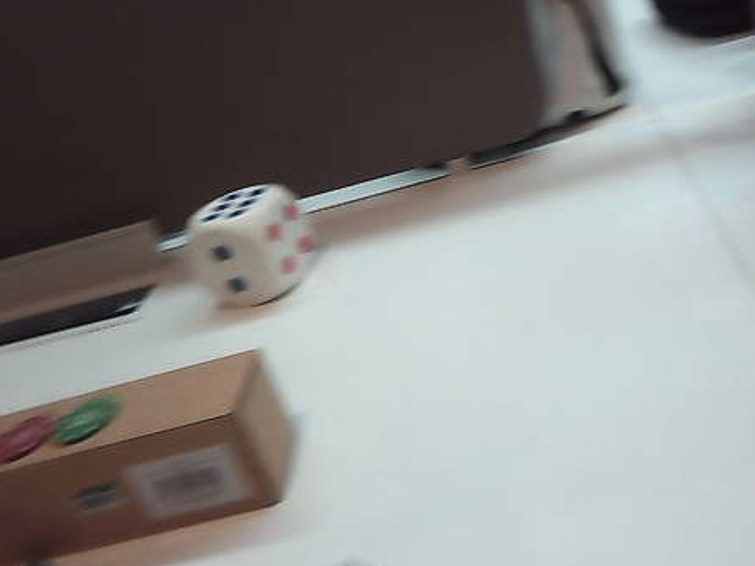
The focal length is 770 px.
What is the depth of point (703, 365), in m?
0.436
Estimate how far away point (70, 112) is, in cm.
77.8
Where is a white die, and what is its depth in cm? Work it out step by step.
Location: (250, 246)
Edges: (193, 274), (304, 219)
Span in the image = √((304 − 193)² + (274 − 219)²) = 124 px
True span ≈ 10.8 cm
Depth = focal length × true span ÷ span in the image = 770 × 10.8 ÷ 124 = 67.1 cm
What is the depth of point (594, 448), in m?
0.404
